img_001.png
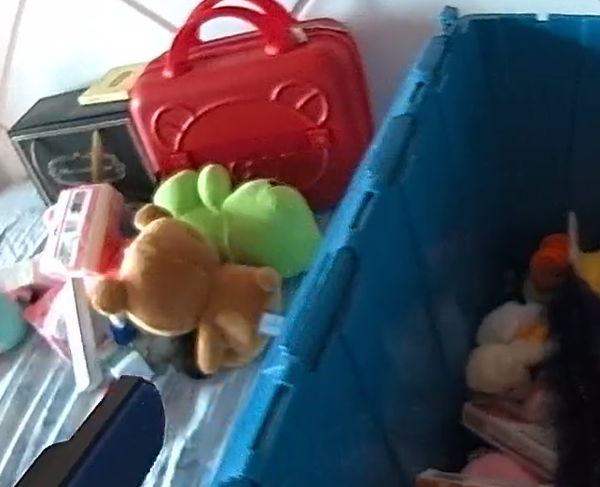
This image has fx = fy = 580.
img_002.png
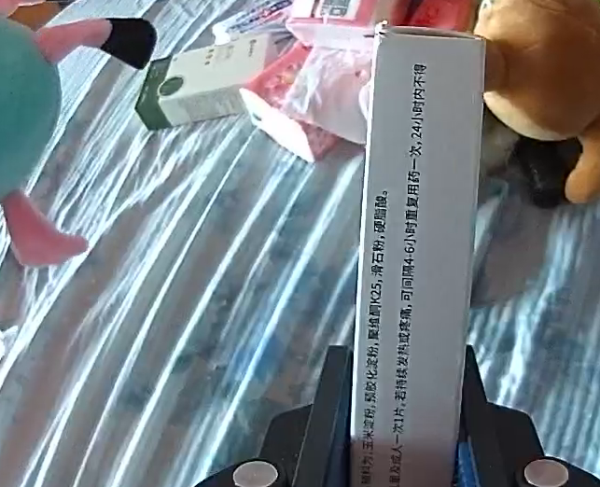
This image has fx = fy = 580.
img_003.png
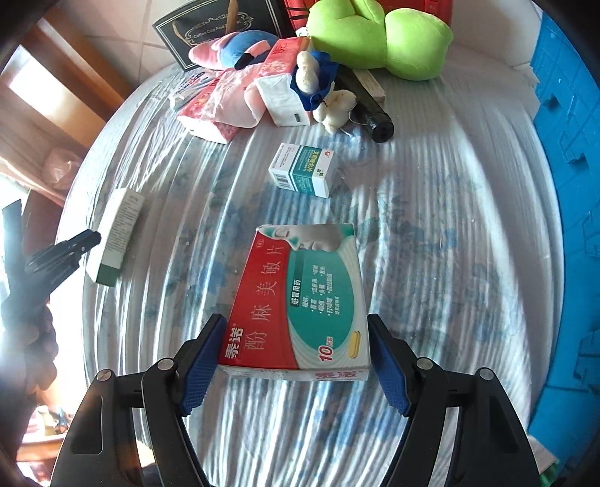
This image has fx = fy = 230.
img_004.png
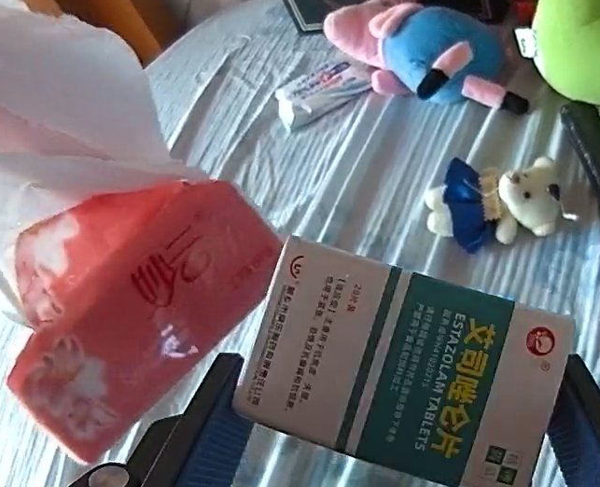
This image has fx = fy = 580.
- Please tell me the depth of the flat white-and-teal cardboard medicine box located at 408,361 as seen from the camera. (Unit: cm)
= 9.6
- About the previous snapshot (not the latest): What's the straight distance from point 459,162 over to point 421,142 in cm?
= 4.3
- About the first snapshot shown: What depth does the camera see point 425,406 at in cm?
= 35.2
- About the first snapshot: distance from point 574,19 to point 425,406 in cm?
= 34.7
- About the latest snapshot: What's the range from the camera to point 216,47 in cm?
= 92.1
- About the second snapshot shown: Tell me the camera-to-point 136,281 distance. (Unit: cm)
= 51.2
